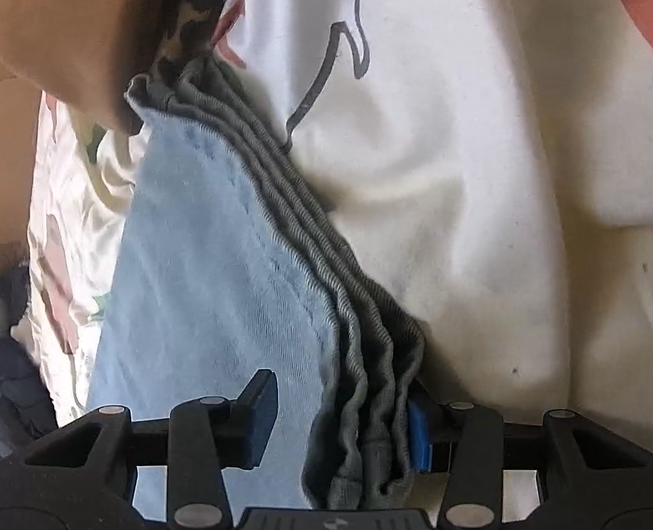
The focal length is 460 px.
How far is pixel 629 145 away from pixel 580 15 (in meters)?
0.03

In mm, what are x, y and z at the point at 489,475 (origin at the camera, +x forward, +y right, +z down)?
(66, 26, 34)

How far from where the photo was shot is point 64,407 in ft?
2.27

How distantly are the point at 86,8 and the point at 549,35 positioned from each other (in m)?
0.19

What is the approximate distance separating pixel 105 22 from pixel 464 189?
6.60 inches

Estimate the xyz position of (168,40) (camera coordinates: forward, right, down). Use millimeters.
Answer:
(178, -70, -99)

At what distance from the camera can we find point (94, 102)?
207 mm

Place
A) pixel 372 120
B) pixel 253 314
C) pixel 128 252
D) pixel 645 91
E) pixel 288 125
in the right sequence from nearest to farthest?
pixel 645 91 → pixel 372 120 → pixel 288 125 → pixel 253 314 → pixel 128 252

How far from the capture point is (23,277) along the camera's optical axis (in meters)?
0.83

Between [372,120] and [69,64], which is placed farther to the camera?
[69,64]

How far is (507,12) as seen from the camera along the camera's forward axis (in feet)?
0.25

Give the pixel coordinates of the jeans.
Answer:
[361, 412]

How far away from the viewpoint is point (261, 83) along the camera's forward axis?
0.532 ft

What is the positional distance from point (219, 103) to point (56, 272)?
0.50 m

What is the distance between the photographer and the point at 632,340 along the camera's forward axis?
0.09 m

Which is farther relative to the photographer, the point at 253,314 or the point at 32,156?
the point at 32,156

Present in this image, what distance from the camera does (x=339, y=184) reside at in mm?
147

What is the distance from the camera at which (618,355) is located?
0.09m
